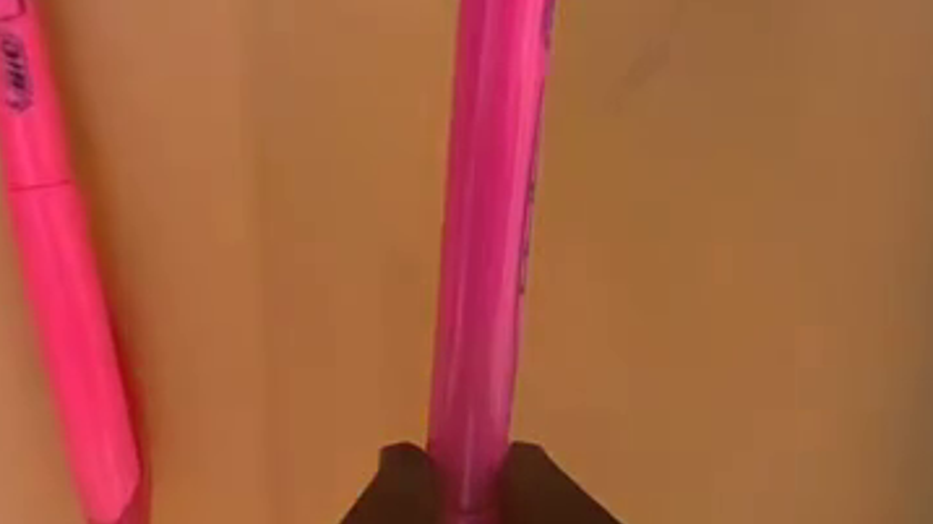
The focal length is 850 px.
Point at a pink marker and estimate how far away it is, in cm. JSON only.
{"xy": [50, 220], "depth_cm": 13.5}
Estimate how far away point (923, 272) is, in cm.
16.0
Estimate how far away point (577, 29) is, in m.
0.143
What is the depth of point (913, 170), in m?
0.154
